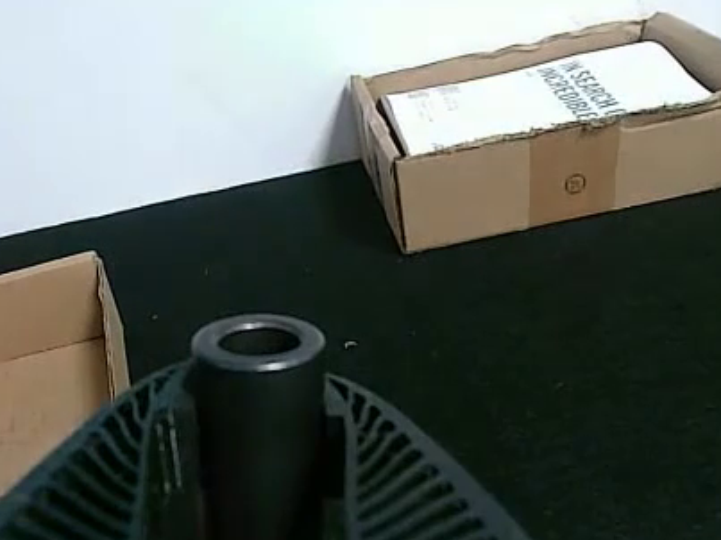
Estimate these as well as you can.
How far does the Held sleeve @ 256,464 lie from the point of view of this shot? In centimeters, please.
12.0 cm.
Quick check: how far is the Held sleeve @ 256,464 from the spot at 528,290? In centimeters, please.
approx 25.9 cm
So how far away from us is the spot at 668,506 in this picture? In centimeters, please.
Estimated at 26.4 cm.
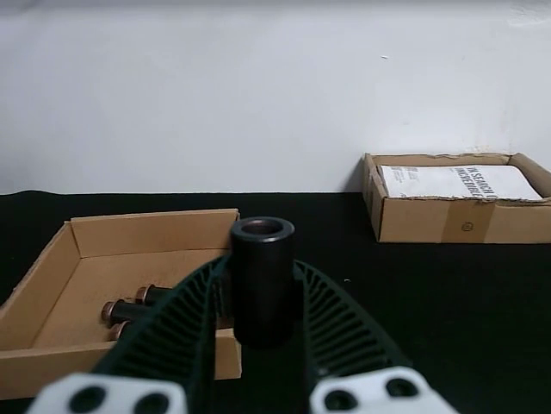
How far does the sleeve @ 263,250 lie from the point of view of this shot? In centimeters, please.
11.3 cm.
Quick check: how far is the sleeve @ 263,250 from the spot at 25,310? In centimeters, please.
approx 24.9 cm
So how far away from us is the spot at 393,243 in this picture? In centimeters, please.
Estimated at 39.0 cm.
